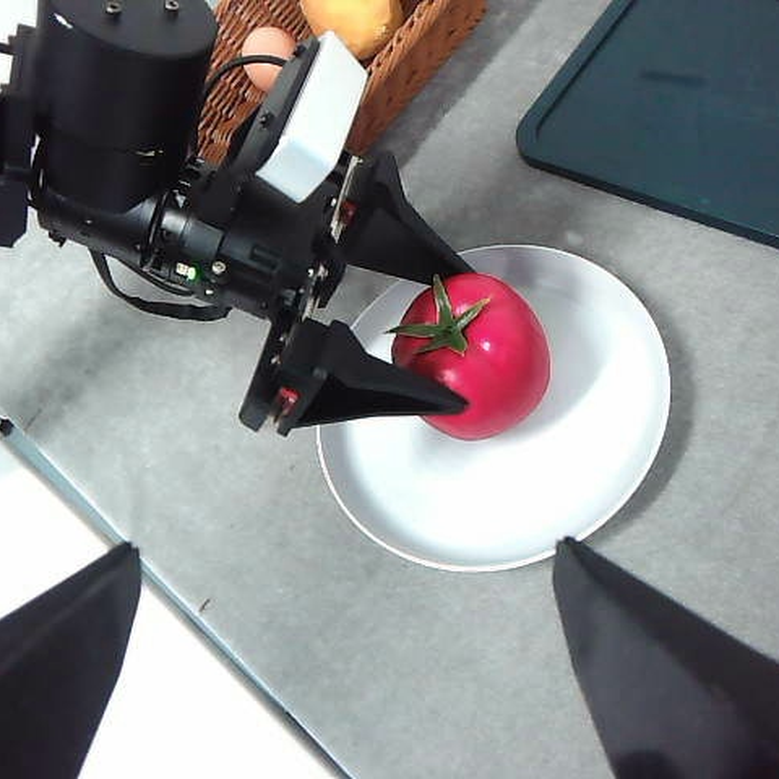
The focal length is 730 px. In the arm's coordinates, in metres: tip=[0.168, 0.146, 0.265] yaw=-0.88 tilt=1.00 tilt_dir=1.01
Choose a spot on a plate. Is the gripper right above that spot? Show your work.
Plate: at (593, 437)
Where the gripper would land: (599, 733)
Gap right in the picture: about 0.021 m
Gap up in the picture: about 0.131 m
Picture right, in the arm's axes = (cos(yaw), sin(yaw)) = (cos(-0.88), sin(-0.88)) = (0.637, -0.771)
Picture up, in the arm's axes = (-sin(yaw), cos(yaw)) = (0.771, 0.637)
Move = gap right * picture right + gap up * picture up = 0.021 * (0.637, -0.771) + 0.131 * (0.771, 0.637) = (0.114, 0.067) m
New position = tip + move = (0.168, 0.146) + (0.114, 0.067) = (0.282, 0.213) m
Length of the move = sqrt(0.114^2 + 0.067^2) = 0.132 m
Lined up (within 0.02 m)? 0.132 >= 0.02, so no
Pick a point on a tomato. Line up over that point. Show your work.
Tomato: at (481, 357)
Where the gripper would land: (599, 733)
Gap right in the picture: about -0.013 m
Gap up in the picture: about 0.144 m
Picture right, in the arm's axes = (cos(yaw), sin(yaw)) = (cos(-0.88), sin(-0.88)) = (0.637, -0.771)
Picture up, in the arm's axes = (-sin(yaw), cos(yaw)) = (0.771, 0.637)
Move = gap right * picture right + gap up * picture up = -0.013 * (0.637, -0.771) + 0.144 * (0.771, 0.637) = (0.103, 0.102) m
New position = tip + move = (0.168, 0.146) + (0.103, 0.102) = (0.271, 0.248) m
Length of the move = sqrt(0.103^2 + 0.102^2) = 0.145 m
Lined up already (within 0.02 m)? 0.145 >= 0.02, so no
